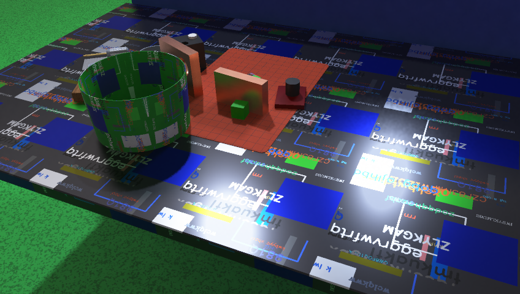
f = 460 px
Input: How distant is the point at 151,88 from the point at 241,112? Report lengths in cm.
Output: 22.6 centimetres
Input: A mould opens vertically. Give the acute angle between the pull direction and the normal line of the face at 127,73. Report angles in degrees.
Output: 88°
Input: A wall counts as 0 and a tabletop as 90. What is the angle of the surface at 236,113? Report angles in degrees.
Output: 0°
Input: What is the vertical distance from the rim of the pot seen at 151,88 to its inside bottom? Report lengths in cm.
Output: 11.7 centimetres
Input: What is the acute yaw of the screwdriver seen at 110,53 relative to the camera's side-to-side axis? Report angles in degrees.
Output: 12°
